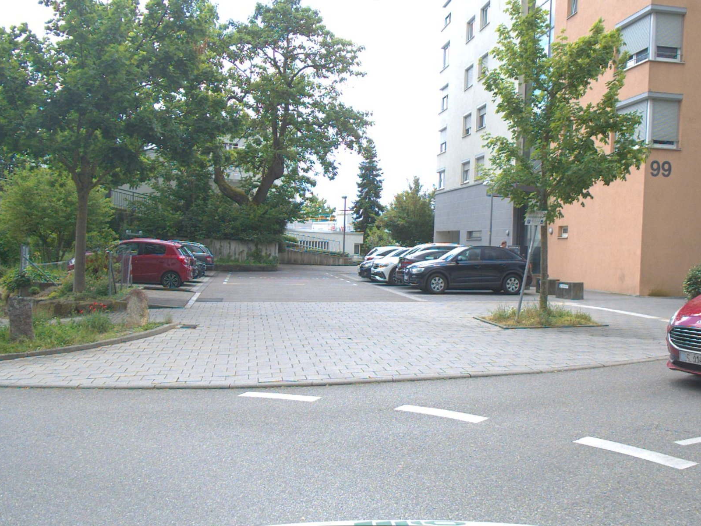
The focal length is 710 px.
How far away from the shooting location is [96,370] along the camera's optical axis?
10130 millimetres

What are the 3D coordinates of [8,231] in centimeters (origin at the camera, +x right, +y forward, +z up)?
(-1313, 2762, 115)

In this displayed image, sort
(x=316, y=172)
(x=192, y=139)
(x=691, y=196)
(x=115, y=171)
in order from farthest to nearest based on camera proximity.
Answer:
(x=316, y=172)
(x=691, y=196)
(x=192, y=139)
(x=115, y=171)

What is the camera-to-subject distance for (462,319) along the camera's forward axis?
49.2 ft

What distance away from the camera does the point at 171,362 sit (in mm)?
10506

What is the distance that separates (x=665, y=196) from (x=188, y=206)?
27.7m

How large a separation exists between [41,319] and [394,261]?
16326mm

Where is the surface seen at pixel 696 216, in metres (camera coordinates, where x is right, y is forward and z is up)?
(11.60, 23.37, 1.48)

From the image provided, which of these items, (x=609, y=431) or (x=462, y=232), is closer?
(x=609, y=431)

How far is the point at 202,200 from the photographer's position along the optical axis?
1666 inches

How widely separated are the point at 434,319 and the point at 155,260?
34.9ft

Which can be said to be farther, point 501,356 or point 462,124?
point 462,124

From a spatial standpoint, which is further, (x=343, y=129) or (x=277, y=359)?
(x=343, y=129)

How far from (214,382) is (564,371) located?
14.8ft

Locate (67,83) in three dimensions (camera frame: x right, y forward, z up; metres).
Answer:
(-5.70, 14.44, 3.45)

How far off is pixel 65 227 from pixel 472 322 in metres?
18.8

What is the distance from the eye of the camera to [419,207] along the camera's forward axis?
2068 inches

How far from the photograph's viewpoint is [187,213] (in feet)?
130

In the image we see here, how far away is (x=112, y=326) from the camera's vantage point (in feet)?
44.8

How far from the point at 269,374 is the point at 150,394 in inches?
61.8

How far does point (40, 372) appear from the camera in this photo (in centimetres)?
1017

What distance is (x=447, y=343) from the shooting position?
462 inches

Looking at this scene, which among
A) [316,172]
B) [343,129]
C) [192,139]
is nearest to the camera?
[192,139]
